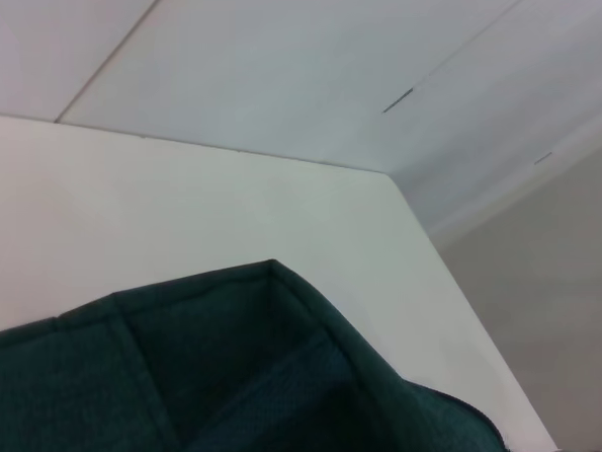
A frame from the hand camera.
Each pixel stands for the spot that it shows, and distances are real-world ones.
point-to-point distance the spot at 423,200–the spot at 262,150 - 0.558 m
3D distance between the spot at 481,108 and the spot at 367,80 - 0.295 m
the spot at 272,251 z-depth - 0.571 m
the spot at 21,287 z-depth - 0.353 m
